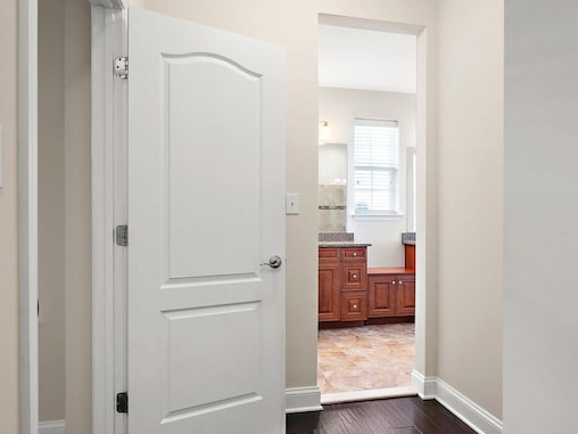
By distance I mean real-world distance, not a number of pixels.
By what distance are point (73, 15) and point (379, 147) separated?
3922 millimetres

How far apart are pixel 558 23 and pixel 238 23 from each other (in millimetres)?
1825

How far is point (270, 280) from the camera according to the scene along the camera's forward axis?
2.08 meters

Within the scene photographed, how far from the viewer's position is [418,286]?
8.78 ft

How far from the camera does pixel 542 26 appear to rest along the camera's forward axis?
926mm

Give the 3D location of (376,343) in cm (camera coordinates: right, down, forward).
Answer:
(84, 122, 383)

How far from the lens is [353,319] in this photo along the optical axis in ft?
14.5

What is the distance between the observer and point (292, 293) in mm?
2389

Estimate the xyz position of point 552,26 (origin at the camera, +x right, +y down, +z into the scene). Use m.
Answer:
(0.59, -0.43, 0.90)

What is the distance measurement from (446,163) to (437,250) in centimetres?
56

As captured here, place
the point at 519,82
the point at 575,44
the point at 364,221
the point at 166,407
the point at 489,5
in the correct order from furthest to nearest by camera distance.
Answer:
the point at 364,221 → the point at 489,5 → the point at 166,407 → the point at 519,82 → the point at 575,44

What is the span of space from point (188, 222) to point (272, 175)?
0.51 metres

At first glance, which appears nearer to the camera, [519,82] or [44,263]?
[519,82]

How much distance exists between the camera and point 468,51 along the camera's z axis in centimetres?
228

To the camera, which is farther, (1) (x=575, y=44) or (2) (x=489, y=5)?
(2) (x=489, y=5)

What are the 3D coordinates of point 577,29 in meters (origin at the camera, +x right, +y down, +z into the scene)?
(0.60, -0.39, 0.83)

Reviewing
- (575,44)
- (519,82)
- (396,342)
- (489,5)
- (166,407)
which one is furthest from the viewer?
(396,342)

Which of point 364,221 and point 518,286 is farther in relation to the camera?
point 364,221

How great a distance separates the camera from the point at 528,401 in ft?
3.12

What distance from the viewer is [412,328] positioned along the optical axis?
446 centimetres

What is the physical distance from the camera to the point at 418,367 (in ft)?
8.62

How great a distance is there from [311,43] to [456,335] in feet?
6.41

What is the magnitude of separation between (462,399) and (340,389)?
2.56 feet
